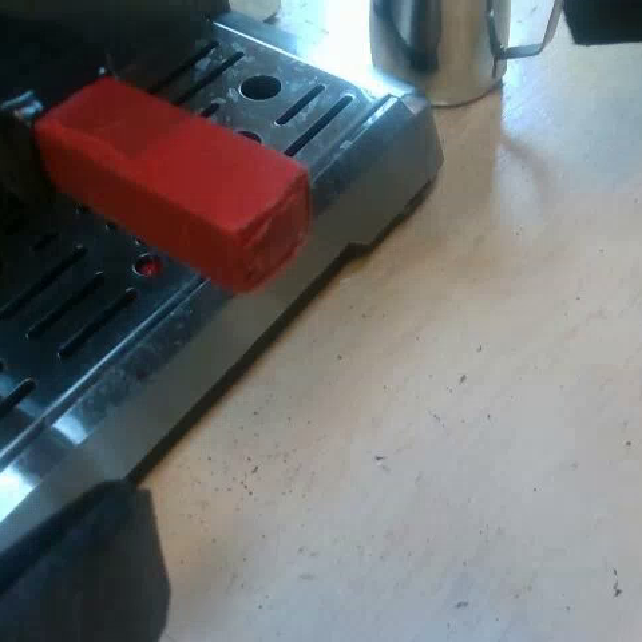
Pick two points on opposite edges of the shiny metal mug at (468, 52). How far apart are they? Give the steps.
Real size ~ 9.8 cm
Edge pixels: (372, 52), (539, 52)
Apparent size = 539 - 372 = 167 px
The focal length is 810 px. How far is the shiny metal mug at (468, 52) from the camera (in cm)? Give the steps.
Depth = focal length * real size / apparent size = 810 * 9.8 / 167 = 47.5 cm
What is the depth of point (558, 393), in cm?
34.7
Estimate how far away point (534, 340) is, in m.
0.365
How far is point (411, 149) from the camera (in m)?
0.381
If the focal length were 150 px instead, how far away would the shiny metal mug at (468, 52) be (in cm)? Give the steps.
Depth = focal length * real size / apparent size = 150 * 9.8 / 167 = 8.8 cm
